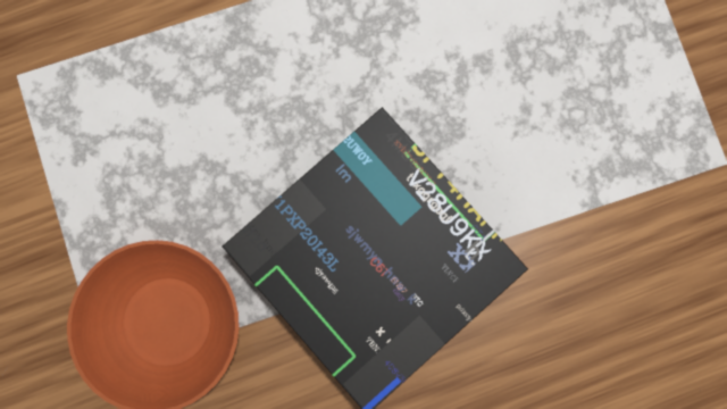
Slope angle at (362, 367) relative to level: 0°
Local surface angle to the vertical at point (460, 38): 90°
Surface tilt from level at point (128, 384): 53°
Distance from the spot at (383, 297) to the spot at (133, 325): 21.2 centimetres
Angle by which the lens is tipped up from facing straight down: 5°
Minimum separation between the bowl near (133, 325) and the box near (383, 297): 1.4 centimetres
